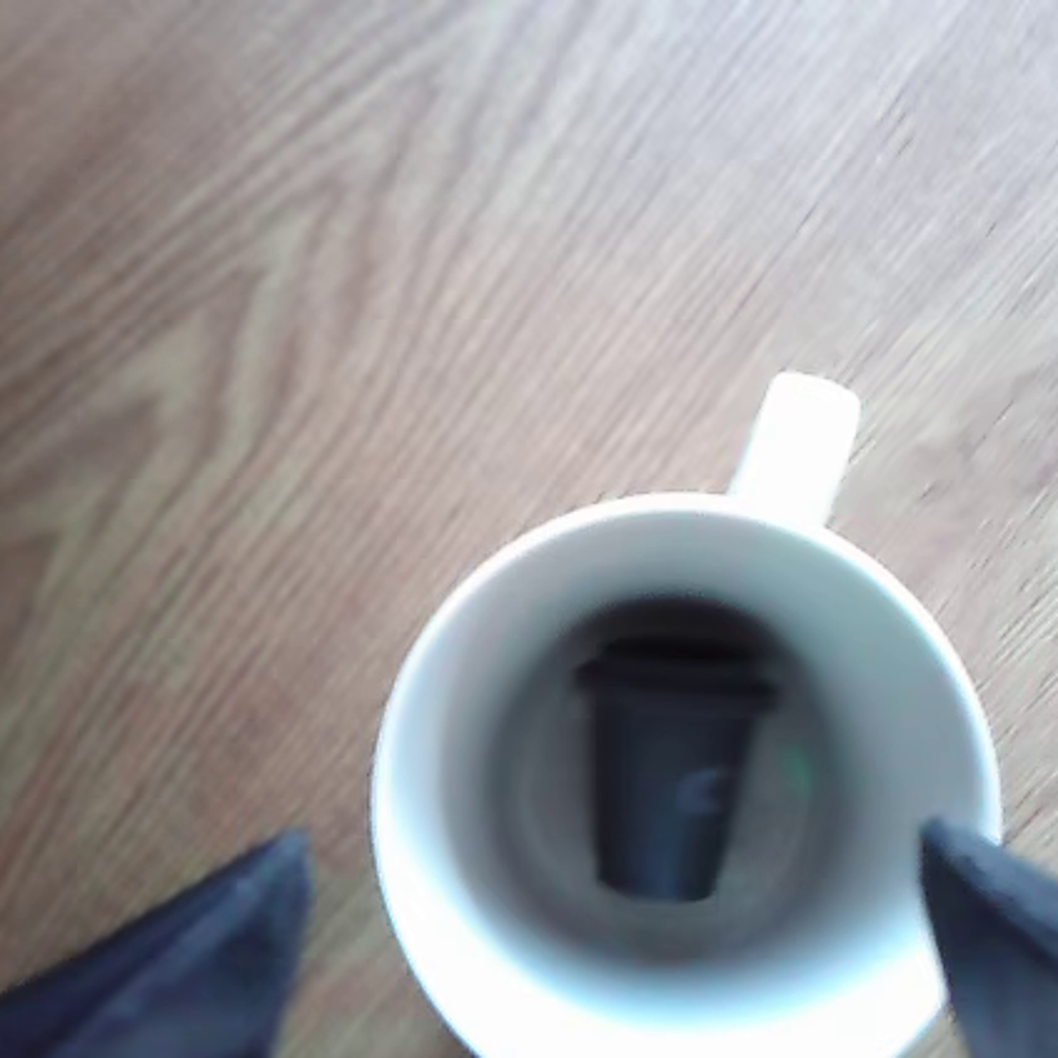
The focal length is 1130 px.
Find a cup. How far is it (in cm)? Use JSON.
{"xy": [485, 1001], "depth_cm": 15.0}
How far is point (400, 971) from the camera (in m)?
0.224
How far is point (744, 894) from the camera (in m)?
0.222
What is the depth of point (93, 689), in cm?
23.6
